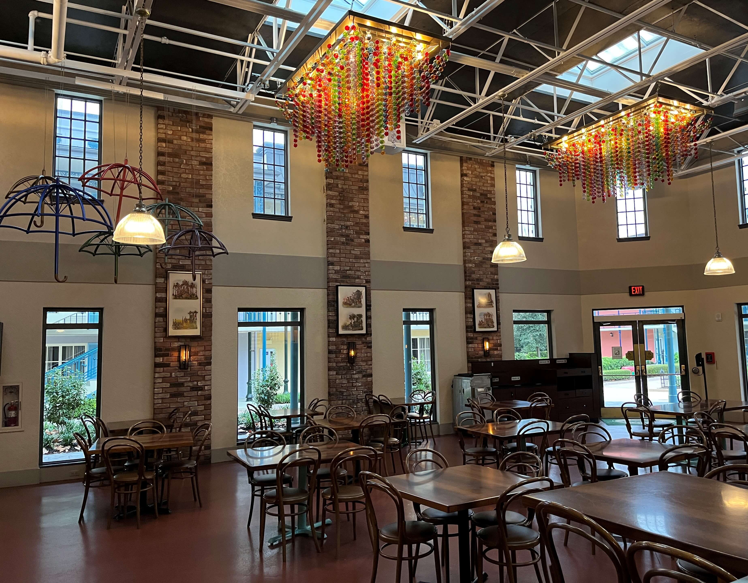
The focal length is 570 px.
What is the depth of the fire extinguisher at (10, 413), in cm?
782.8
